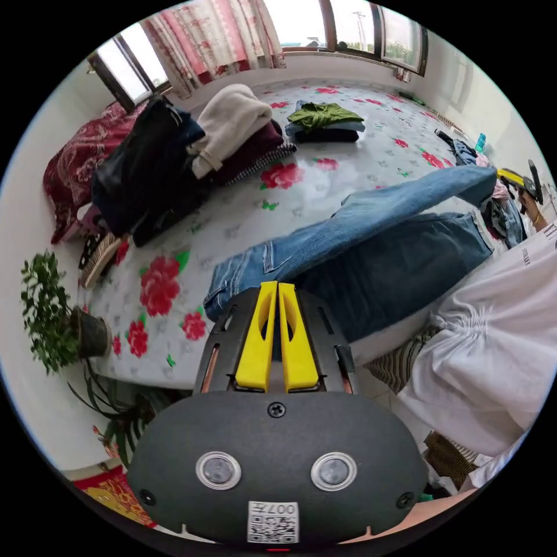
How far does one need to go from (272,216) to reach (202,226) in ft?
0.699

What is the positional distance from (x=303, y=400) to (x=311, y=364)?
0.065ft

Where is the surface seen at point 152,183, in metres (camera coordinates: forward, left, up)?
(0.287, 0.321, 0.251)

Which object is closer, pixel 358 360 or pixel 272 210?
pixel 358 360

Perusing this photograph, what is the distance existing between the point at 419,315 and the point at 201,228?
2.043 ft

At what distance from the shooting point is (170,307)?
389mm

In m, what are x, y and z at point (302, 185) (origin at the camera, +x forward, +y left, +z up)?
(0.423, -0.063, 0.283)

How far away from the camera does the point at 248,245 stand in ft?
1.300

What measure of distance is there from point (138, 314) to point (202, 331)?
271mm

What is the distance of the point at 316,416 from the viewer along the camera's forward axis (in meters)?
0.044

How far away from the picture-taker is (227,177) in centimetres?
40.9

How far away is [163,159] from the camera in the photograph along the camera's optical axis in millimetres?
250

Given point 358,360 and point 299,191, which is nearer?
point 358,360

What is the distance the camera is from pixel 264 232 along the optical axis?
0.400 meters

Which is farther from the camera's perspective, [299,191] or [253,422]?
[299,191]

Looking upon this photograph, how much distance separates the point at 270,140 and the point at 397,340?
1.912 feet

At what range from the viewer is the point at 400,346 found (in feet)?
1.003

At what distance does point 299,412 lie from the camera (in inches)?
1.79

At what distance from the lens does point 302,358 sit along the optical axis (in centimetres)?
7.0

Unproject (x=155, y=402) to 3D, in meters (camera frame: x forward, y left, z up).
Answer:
(0.591, 0.694, -0.659)

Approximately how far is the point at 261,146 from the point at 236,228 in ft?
0.792

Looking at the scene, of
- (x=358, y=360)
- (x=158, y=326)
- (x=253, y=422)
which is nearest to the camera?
(x=253, y=422)

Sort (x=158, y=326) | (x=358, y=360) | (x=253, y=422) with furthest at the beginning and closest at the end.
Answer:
(x=158, y=326) > (x=358, y=360) > (x=253, y=422)
